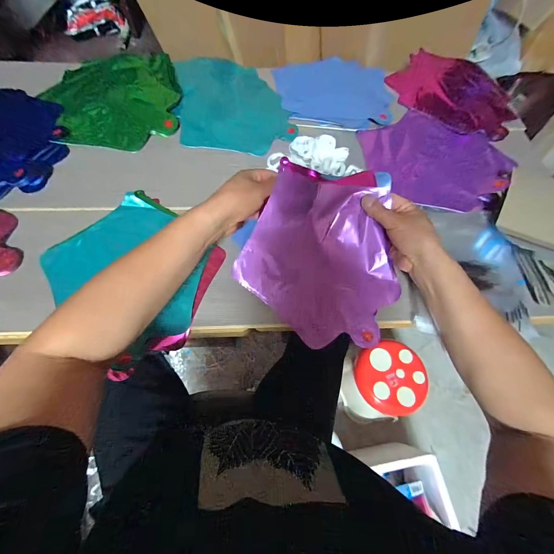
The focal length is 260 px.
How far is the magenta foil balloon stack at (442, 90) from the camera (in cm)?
60.0
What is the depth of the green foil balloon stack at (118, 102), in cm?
53.4
